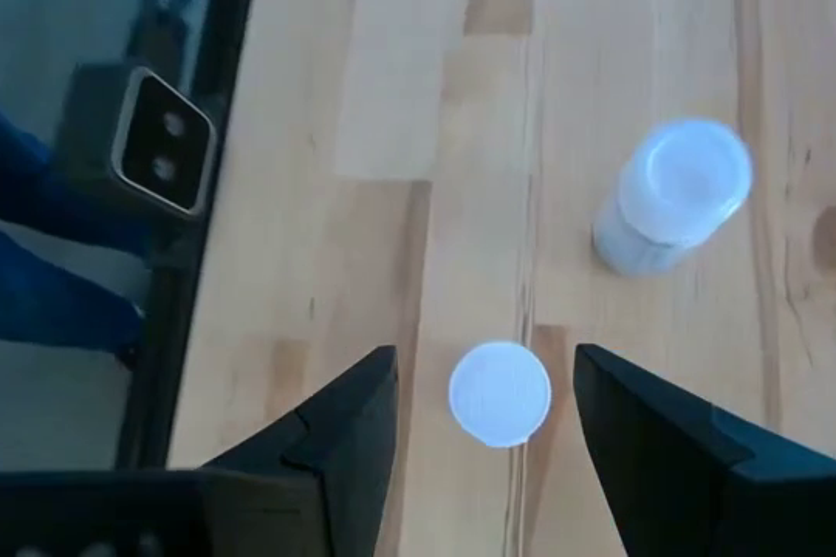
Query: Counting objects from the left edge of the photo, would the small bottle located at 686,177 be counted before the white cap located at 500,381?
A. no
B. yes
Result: A.
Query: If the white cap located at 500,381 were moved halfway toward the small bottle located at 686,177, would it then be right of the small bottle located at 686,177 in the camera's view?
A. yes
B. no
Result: B.
